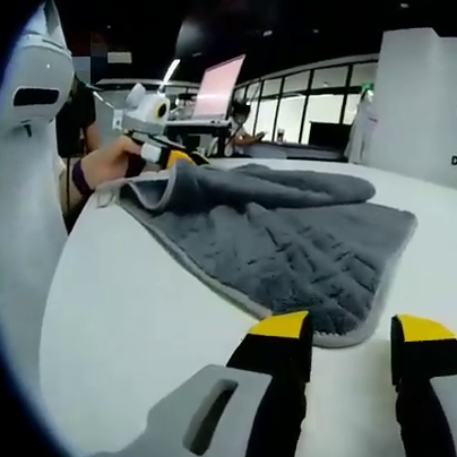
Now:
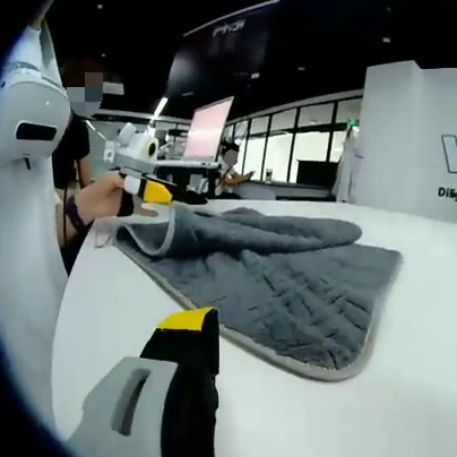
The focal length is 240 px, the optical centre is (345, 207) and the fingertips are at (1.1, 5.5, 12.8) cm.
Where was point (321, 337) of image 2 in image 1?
[323, 296]
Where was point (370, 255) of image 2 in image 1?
[383, 214]
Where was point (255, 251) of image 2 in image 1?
[260, 204]
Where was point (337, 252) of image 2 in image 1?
[348, 210]
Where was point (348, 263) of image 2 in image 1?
[359, 221]
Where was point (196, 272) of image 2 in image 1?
[196, 225]
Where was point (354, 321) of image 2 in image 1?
[361, 281]
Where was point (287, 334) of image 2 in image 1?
[286, 292]
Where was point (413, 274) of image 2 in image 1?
[424, 238]
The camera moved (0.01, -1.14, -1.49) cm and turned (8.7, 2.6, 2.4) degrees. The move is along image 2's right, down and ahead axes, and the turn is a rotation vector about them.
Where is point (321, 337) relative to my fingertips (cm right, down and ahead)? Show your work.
In image 1: (323, 296)
Lens distortion: too large to triangulate
Depth ≈ 14.1 cm
Right of the camera ≈ -1.6 cm
Down from the camera ≈ 8.5 cm
From the fingertips = (right, down, depth) - fingertips = (-1.6, 8.5, 14.1) - (1.1, 5.5, 12.8) = (-2.7, 3.0, 1.3) cm
Would closing now pinch that exact spot? no
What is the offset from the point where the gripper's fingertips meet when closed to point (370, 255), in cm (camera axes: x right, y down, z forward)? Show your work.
In image 1: (383, 214)
Lens distortion: small
Corrected for the turn = (383, 214) rotated by (-8.7, -2.6, -2.4) degrees = (373, 249)
Parallax in y = 249 - 255 = -6 px, too small to triangulate
Depth ≈ 35.5 cm
Right of the camera = (x - centre x) × depth / focal length = (370 - 345) × 35.5 / 240 = 3.7 cm
Down from the camera = (y - centre y) × depth / focal length = (255 - 207) × 35.5 / 240 = 7.1 cm
From the fingertips = (right, down, depth) - fingertips = (3.7, 7.1, 35.5) - (1.1, 5.5, 12.8) = (2.6, 1.6, 22.7) cm
Would closing now pinch that exact spot? no
